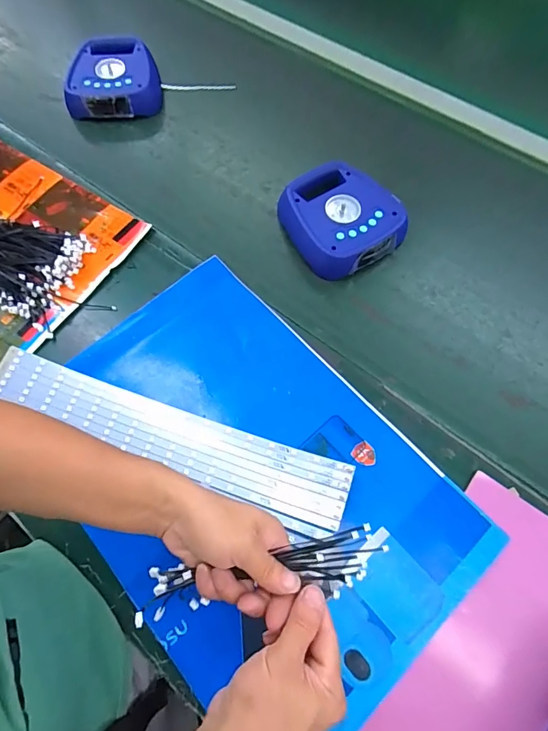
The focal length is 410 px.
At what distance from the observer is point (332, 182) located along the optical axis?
59.9 centimetres

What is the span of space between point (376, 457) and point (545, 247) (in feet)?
1.43

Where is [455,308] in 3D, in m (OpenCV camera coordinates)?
(0.249, -0.079, 0.561)

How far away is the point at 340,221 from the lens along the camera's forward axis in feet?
1.91

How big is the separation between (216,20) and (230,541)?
933 mm

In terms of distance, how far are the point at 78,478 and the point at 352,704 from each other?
33.8cm

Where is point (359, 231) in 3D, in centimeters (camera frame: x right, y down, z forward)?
(12.0, -18.8, 57.3)

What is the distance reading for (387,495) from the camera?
1.547 ft

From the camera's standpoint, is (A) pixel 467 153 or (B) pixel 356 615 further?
(A) pixel 467 153

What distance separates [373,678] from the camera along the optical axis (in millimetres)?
402

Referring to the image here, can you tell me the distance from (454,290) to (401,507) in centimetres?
30.6

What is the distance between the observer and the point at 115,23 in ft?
3.12

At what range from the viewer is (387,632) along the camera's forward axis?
41.9 cm

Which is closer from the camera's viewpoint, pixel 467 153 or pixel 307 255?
pixel 307 255

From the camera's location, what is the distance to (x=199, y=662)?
0.41m

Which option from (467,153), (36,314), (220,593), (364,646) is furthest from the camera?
(467,153)

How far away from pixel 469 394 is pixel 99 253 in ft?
1.78

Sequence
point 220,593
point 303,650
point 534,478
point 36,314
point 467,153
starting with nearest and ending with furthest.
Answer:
point 303,650, point 220,593, point 534,478, point 36,314, point 467,153

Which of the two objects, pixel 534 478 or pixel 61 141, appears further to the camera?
pixel 61 141

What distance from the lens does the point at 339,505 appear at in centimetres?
44.7

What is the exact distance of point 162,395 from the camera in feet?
1.73

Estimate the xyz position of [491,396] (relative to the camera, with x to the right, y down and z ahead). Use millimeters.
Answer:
(272, 39, 513)

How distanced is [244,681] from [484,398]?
0.41 m
